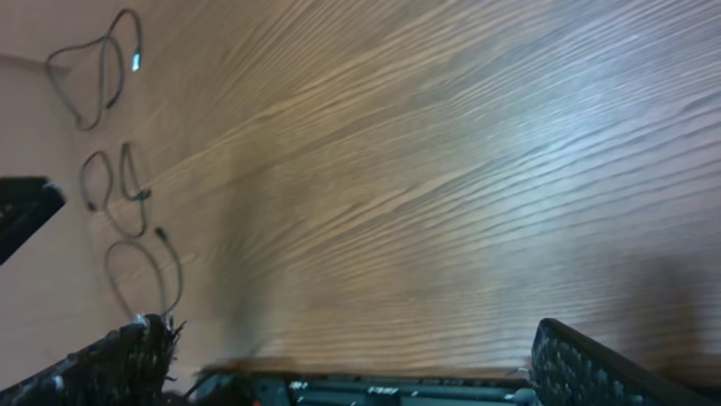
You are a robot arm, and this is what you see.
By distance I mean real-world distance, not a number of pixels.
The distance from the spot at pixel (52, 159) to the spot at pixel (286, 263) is 77 centimetres.
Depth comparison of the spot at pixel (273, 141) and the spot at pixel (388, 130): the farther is the spot at pixel (273, 141).
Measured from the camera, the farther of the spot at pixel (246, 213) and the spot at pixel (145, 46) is the spot at pixel (145, 46).
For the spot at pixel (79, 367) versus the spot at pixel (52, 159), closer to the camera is the spot at pixel (79, 367).
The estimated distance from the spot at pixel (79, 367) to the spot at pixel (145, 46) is 80 centimetres.
